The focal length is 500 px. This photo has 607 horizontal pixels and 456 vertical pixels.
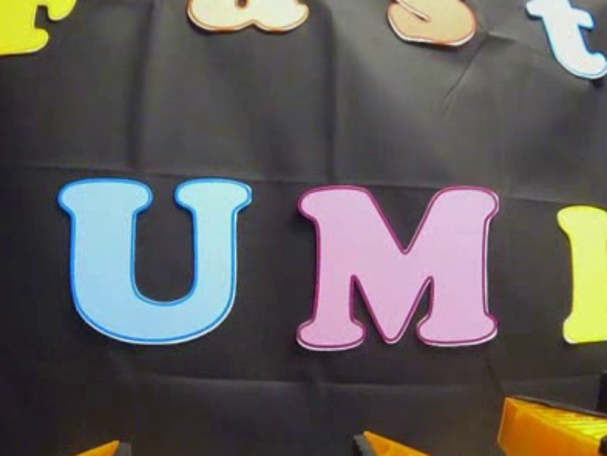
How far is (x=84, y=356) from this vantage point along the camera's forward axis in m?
0.767

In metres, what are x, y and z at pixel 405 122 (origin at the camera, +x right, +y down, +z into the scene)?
(0.188, -0.213, 0.862)

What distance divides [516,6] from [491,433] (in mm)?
988

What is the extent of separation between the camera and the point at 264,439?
0.786 m

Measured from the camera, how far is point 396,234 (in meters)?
0.842

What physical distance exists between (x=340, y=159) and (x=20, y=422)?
2.643 ft

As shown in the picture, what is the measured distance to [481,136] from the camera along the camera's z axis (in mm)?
874

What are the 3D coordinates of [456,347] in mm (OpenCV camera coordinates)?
(277, 236, 827)

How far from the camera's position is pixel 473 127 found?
2.870 ft

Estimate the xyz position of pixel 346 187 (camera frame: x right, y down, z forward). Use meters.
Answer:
(0.075, -0.077, 0.838)

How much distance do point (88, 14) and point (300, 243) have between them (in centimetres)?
65.4

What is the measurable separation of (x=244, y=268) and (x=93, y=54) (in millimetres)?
536

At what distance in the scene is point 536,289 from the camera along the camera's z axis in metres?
0.850

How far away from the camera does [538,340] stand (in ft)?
2.767

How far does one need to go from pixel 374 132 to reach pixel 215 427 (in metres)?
0.647

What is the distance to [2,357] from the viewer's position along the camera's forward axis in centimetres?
75.1

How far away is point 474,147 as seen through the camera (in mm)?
870

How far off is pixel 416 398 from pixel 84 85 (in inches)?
34.66
